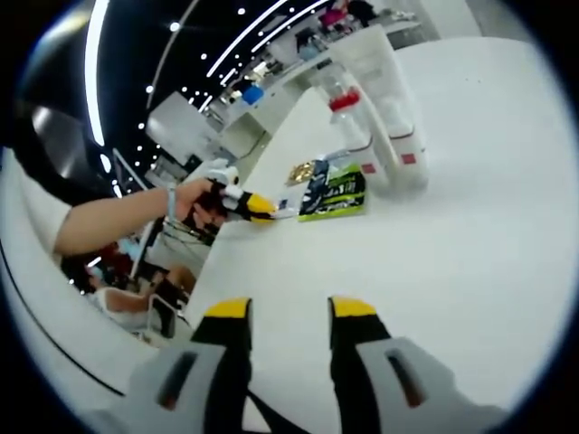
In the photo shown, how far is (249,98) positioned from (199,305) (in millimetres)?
2976

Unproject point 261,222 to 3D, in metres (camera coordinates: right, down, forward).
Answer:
(-0.062, 0.017, 0.392)

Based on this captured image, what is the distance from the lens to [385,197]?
0.734ft

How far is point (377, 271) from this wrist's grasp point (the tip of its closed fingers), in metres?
0.10

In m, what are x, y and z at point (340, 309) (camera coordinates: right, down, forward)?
(0.027, 0.051, 0.091)

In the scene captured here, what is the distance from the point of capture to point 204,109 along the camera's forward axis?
12.973ft

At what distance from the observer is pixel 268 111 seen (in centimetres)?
245.0

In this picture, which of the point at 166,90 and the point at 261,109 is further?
the point at 166,90

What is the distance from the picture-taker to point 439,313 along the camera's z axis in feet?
0.36

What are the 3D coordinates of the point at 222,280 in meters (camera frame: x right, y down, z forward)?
(-0.146, 0.140, 0.368)

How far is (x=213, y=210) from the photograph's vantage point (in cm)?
35.5

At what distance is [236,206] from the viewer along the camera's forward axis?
1.106 feet

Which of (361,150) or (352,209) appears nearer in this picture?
(361,150)

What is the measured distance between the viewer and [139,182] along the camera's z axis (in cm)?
43.3

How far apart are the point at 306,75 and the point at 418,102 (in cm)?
291.9

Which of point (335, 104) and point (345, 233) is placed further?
point (345, 233)

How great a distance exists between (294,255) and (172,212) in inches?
9.93

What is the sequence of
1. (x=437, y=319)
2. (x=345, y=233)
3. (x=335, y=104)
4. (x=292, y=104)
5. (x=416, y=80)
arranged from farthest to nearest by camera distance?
(x=292, y=104), (x=416, y=80), (x=345, y=233), (x=335, y=104), (x=437, y=319)

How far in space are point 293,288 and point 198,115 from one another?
14.453 feet

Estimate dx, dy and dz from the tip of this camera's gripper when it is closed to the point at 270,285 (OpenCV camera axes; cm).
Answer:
(-4.1, 5.1, 14.4)

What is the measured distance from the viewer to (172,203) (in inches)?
12.52

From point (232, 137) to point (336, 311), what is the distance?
3683 mm

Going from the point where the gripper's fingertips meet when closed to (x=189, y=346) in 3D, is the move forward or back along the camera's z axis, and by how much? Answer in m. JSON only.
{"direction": "back", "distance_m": 0.072}

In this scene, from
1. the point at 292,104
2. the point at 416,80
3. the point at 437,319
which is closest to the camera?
the point at 437,319

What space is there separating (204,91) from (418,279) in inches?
210.67

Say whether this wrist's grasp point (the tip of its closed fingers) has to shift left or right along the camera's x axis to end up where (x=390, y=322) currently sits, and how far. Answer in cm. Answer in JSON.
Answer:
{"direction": "right", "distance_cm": 8.2}

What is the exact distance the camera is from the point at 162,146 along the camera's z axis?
132.99 inches
